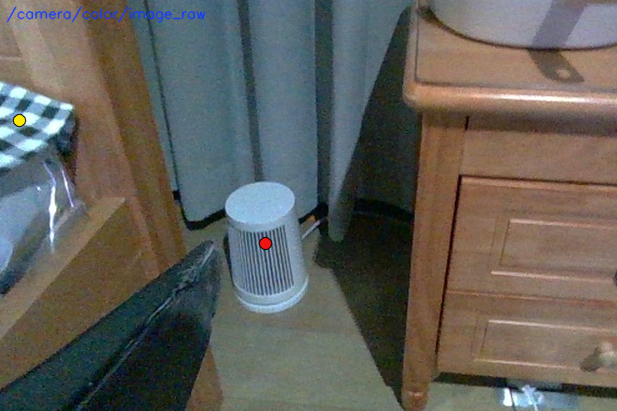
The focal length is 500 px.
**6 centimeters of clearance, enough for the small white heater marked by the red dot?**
nope

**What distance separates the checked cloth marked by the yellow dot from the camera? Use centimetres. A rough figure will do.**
38 centimeters

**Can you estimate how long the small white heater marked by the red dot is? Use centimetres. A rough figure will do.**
21 centimeters

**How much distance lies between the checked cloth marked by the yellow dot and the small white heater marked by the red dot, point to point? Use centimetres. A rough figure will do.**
44 centimeters

